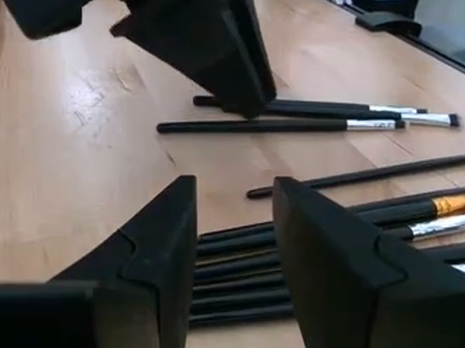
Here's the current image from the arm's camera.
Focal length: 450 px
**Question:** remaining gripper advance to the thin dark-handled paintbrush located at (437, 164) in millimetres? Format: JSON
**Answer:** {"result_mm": 109}

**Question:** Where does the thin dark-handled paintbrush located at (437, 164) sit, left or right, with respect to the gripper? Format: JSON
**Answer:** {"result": "right"}

